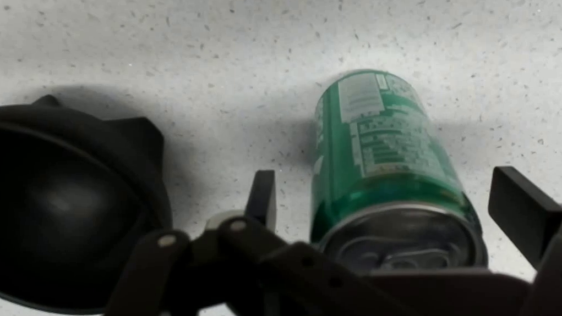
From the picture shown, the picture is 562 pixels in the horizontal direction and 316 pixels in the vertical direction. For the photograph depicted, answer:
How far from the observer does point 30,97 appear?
22.8cm

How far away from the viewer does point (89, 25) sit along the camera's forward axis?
201 millimetres

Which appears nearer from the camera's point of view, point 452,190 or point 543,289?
point 543,289

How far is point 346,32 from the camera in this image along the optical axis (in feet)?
0.617

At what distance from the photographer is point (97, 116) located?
231 millimetres

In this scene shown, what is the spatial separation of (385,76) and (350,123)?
0.044m

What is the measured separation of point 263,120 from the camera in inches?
8.70

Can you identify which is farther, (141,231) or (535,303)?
(141,231)

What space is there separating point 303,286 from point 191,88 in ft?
0.500

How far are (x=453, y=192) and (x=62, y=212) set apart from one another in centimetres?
22.3

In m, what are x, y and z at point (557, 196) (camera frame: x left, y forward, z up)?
(-0.163, 0.228, -0.023)

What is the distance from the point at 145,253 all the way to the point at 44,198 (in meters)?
0.175

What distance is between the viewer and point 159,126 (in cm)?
23.0

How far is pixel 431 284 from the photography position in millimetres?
89

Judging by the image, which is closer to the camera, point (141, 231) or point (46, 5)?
point (46, 5)

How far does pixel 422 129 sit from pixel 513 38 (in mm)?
77

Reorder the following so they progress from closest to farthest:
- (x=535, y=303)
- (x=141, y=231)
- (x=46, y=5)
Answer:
1. (x=535, y=303)
2. (x=46, y=5)
3. (x=141, y=231)

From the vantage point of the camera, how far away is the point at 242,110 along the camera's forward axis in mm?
218

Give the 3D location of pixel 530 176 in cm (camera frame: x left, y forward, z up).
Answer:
(-14.3, 22.2, -1.1)

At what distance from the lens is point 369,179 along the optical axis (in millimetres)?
128

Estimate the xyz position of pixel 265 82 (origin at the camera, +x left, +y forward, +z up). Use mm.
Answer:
(8, 208, 39)

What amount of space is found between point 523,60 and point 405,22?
0.202 feet

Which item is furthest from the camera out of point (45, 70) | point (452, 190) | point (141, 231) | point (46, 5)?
point (141, 231)
